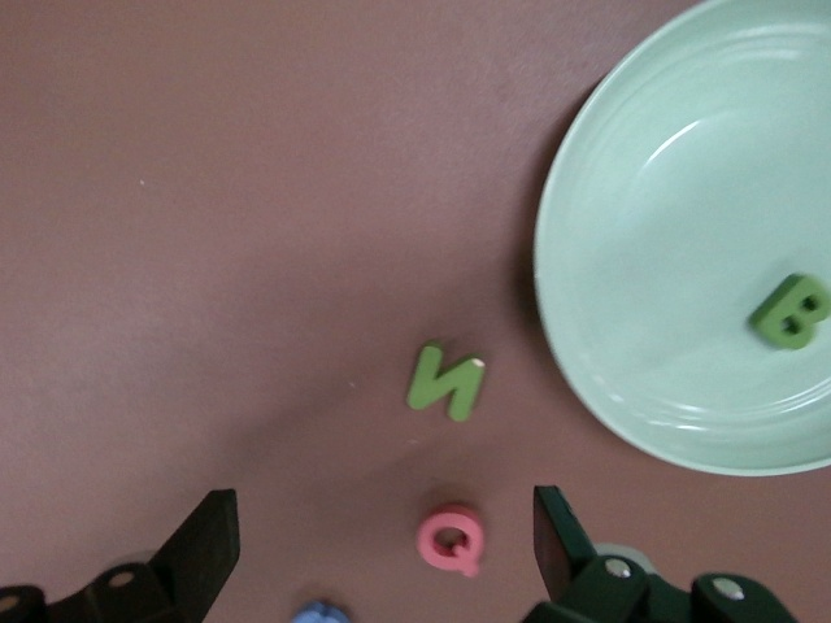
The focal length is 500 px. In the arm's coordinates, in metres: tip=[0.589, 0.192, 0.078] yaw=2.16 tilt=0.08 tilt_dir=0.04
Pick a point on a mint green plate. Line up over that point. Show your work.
Mint green plate: at (623, 260)
Going straight down, the gripper lands at: (401, 406)
Offset right in the picture ≈ 0.100 m
Offset up in the picture ≈ 0.070 m
Picture right, in the arm's axes = (cos(yaw), sin(yaw)) = (cos(2.16), sin(2.16)) = (-0.556, 0.831)
Picture up, in the arm's axes = (-sin(yaw), cos(yaw)) = (-0.831, -0.556)
Move = offset right * picture right + offset up * picture up = 0.100 * (-0.556, 0.831) + 0.070 * (-0.831, -0.556) = (-0.114, 0.044) m
Target = tip + move = (0.589, 0.192) + (-0.114, 0.044) = (0.475, 0.236) m
Distance to move = sqrt((-0.114)^2 + 0.044^2) = 0.122 m
Lined up before the move (within 0.02 m)? 0.122 >= 0.02, so no
